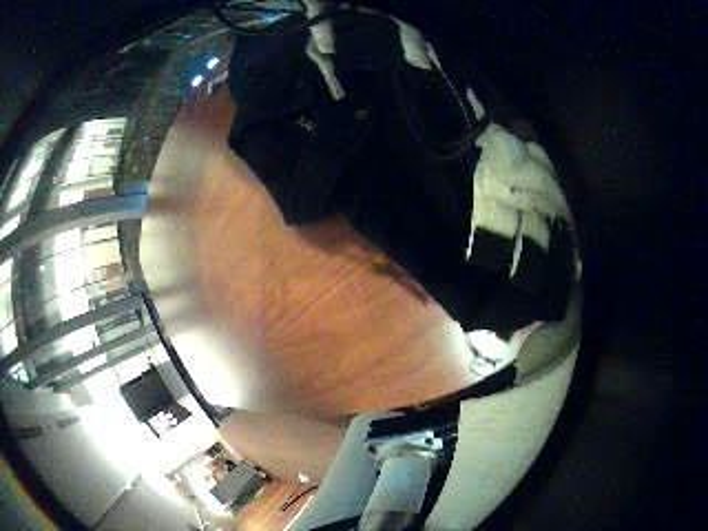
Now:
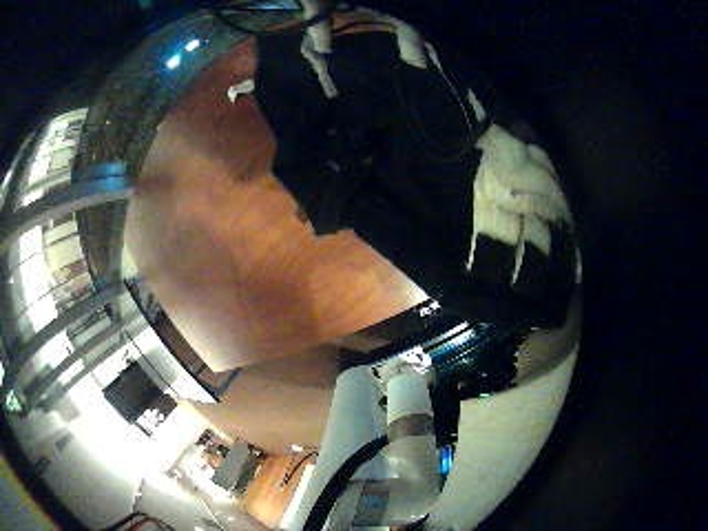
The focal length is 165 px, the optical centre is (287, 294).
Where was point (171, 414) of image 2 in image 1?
[184, 421]
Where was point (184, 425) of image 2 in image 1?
[196, 434]
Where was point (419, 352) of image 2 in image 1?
[430, 436]
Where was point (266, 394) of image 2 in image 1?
[279, 421]
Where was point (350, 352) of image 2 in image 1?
hidden
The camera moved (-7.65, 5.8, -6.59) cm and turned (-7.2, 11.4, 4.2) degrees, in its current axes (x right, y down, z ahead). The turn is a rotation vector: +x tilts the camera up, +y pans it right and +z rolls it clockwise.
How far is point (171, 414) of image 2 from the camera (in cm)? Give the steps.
Same point in image 1: (184, 421)
Lens distortion: too large to triangulate
Depth ≈ 434.3 cm
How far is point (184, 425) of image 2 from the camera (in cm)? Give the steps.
Same point in image 1: (196, 434)
Lens distortion: too large to triangulate
Depth ≈ 457.0 cm
